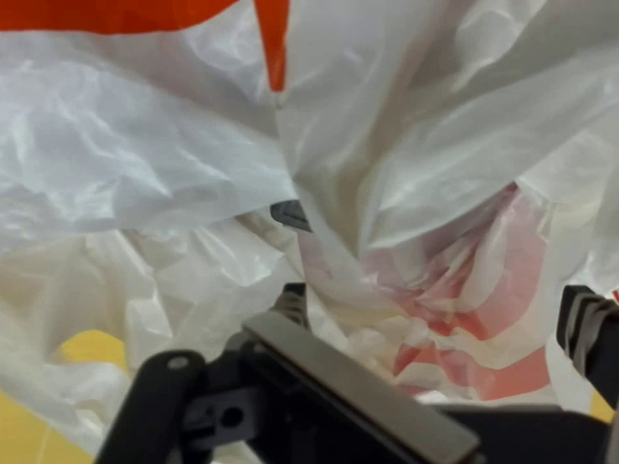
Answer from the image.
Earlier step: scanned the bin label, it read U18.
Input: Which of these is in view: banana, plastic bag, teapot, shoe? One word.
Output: Bag
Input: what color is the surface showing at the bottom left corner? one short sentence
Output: The surface at the bottom left is yellow.
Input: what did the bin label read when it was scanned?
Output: It read U18
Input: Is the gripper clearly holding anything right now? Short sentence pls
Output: No, nothing is clearly held between the gripper's fingers.
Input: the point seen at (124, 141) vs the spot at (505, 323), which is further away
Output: the spot at (505, 323)
